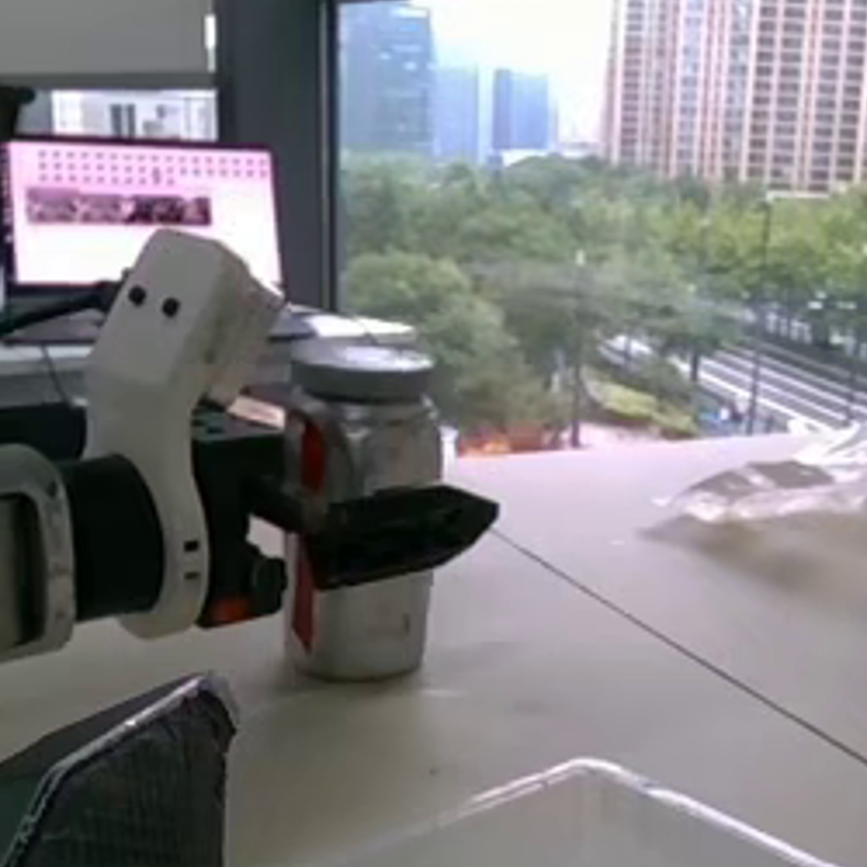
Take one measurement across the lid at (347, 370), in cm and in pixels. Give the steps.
True span ≈ 4.4 cm
Opposite edges: (292, 366), (426, 378)
Apparent span = √((426 − 292)² + (378 − 366)²) = 135 px
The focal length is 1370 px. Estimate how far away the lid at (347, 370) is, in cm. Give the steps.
Distance from the camera = focal length × true span / apparent span = 1370 × 4.4 / 135 = 44.7 cm
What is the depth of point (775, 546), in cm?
67.1
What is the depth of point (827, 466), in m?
0.639
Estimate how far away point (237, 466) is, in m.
0.413
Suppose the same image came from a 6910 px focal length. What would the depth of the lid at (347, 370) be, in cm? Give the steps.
Distance from the camera = focal length × true span / apparent span = 6910 × 4.4 / 135 = 225.2 cm
